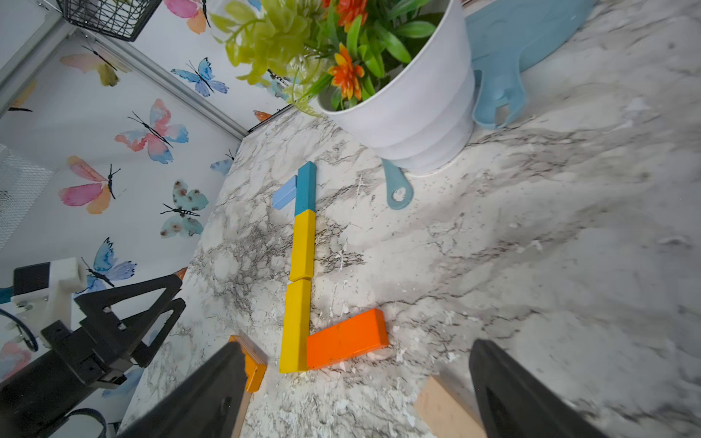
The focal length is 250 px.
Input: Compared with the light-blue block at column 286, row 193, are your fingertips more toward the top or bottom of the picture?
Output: The fingertips are nearer the bottom of the picture than the light-blue block at column 286, row 193.
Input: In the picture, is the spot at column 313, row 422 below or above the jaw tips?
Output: In the picture, the spot at column 313, row 422 is below the jaw tips.
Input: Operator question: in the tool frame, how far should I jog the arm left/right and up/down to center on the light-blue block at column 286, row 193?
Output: It's 11.1 cm to the left and 5.9 cm down.
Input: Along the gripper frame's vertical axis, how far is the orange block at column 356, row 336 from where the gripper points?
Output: For the arm to point straight at the orange block at column 356, row 336, its up/down shift in the tool frame is 10.0 cm down.
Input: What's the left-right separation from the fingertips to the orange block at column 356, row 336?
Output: About 0.3 cm to the right, I think.
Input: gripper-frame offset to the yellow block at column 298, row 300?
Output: In the end effector's own frame, reaching the yellow block at column 298, row 300 takes a move of 6.5 cm to the left, 12.1 cm down and 15.4 cm forward.
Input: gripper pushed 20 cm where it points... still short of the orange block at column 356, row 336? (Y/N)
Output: N
